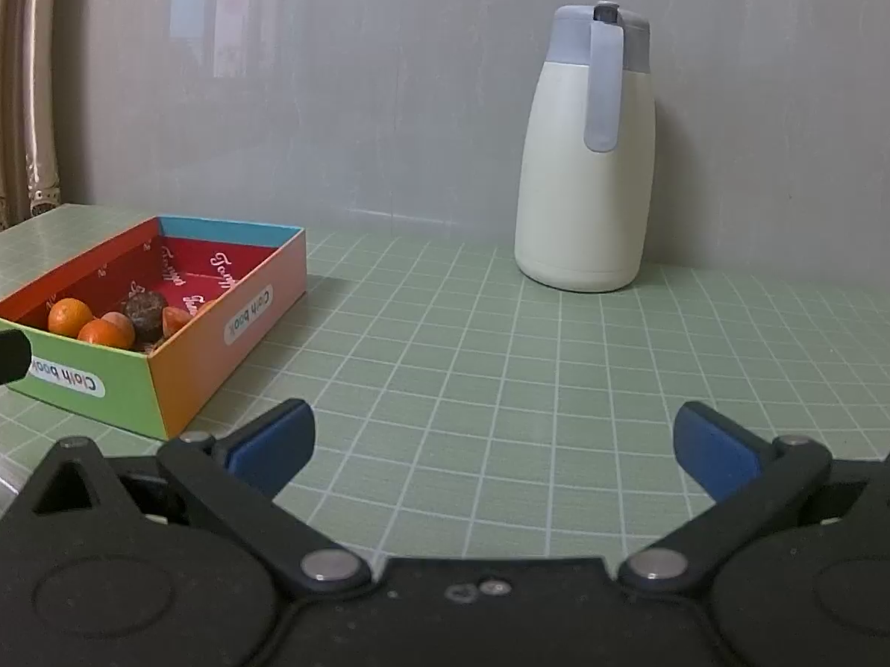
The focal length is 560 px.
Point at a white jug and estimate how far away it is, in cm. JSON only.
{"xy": [590, 132], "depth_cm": 43.2}
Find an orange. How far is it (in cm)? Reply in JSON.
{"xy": [71, 314], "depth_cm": 32.2}
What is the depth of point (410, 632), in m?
0.05
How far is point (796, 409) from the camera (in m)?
0.35
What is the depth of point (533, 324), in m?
0.46
